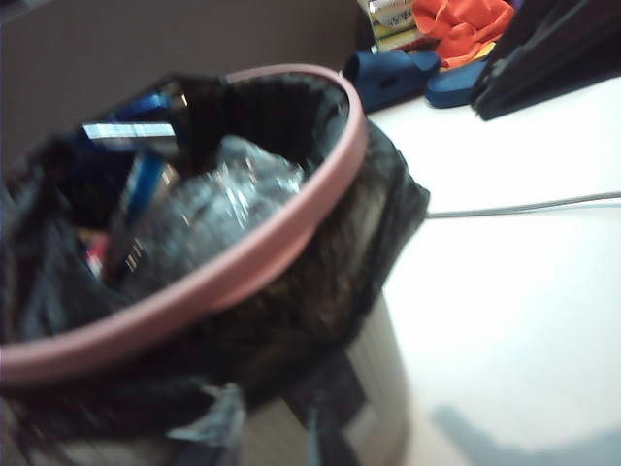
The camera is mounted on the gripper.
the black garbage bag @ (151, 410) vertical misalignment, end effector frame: down: 5.1 cm
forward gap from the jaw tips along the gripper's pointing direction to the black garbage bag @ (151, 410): 4.2 cm
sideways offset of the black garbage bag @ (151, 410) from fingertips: left: 5.0 cm
